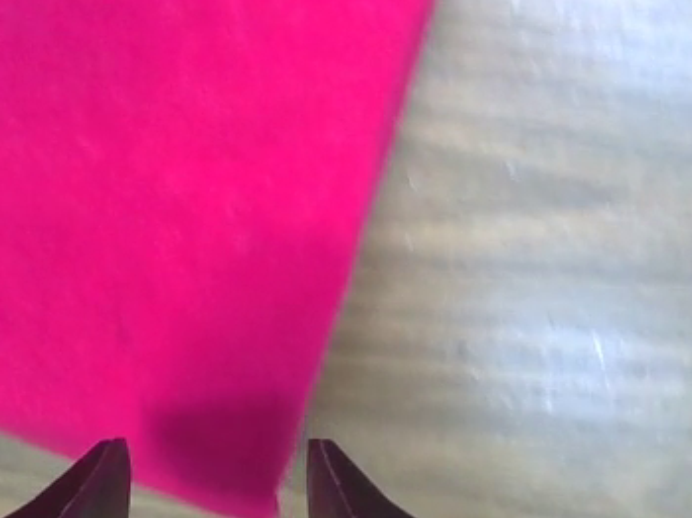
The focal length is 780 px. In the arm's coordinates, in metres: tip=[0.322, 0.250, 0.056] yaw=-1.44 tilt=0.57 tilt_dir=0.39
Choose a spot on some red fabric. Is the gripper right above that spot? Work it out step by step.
Red fabric: at (6, 153)
Where the gripper would land: (242, 397)
Offset right in the picture ≈ -0.049 m
Offset up in the picture ≈ 0.055 m
Picture right, in the arm's axes = (cos(yaw), sin(yaw)) = (cos(-1.44), sin(-1.44)) = (0.130, -0.991)
Picture up, in the arm's axes = (-sin(yaw), cos(yaw)) = (0.991, 0.130)
Move = offset right × picture right + offset up × picture up = -0.049 × (0.130, -0.991) + 0.055 × (0.991, 0.130) = (0.048, 0.056) m
Target = tip + move = (0.322, 0.250) + (0.048, 0.056) = (0.370, 0.306) m
Distance to move = √(0.048² + 0.056²) = 0.074 m
Lined up (within 0.02 m)? 0.074 ≥ 0.02, so no
